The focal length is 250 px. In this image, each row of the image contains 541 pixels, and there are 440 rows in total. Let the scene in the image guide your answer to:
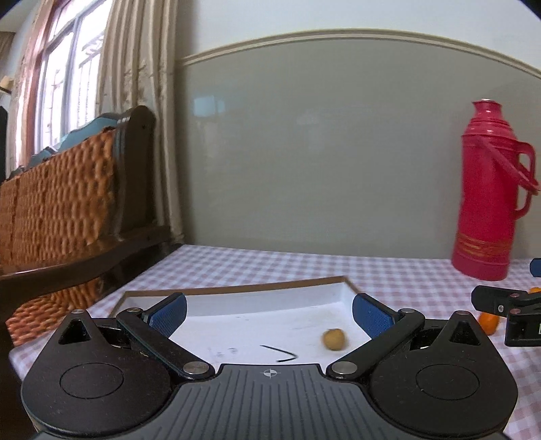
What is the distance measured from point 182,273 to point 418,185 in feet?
1.852

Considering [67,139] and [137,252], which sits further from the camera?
[67,139]

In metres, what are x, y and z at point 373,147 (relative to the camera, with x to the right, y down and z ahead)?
(0.236, -0.198, 0.523)

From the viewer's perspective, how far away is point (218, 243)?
708mm

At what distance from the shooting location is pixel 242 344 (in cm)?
28.9

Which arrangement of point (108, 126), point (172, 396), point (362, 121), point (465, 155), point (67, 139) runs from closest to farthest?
point (172, 396) → point (465, 155) → point (362, 121) → point (108, 126) → point (67, 139)

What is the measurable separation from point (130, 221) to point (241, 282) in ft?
1.110

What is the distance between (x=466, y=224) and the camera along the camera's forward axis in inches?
16.09

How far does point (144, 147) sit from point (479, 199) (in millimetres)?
796

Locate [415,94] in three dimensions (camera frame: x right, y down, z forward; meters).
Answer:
(0.340, -0.326, 0.454)

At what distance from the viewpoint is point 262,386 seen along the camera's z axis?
54 mm

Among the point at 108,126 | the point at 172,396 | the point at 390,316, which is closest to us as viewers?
the point at 172,396

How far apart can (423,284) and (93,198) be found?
0.778 m

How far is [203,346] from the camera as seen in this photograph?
0.281 metres

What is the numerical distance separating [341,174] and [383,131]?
0.147 metres

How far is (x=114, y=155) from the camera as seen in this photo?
52.9cm

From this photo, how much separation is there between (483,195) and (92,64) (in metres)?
1.788

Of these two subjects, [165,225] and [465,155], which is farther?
[165,225]

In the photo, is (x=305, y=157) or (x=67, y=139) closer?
(x=305, y=157)

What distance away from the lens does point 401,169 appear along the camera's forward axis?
515 millimetres

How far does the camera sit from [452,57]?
0.385m

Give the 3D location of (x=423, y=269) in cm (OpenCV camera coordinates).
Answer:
(32.2, 7.5, 45.9)

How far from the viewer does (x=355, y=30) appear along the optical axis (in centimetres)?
44.8
